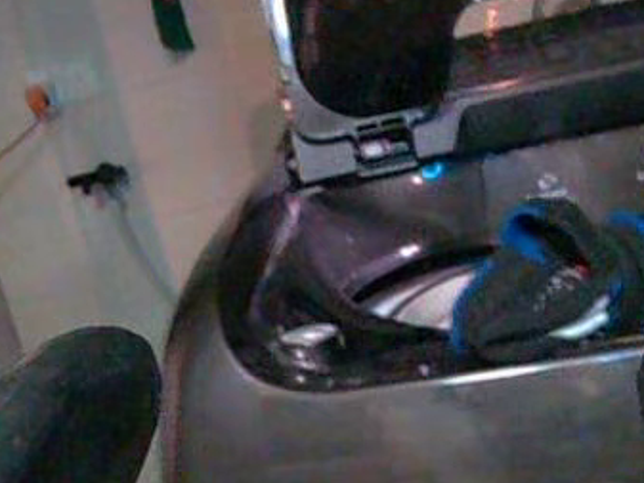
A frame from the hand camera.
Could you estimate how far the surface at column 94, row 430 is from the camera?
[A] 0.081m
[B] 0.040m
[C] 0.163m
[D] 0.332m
[A] 0.081m
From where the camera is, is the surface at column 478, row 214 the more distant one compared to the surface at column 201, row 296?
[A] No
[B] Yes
[B] Yes
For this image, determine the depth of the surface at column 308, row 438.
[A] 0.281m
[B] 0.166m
[A] 0.281m
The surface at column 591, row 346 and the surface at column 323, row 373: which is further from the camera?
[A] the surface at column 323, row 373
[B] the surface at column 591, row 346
[A] the surface at column 323, row 373
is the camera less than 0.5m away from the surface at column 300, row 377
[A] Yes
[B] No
[A] Yes
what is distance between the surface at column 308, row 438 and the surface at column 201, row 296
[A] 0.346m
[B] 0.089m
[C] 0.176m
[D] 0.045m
[B] 0.089m
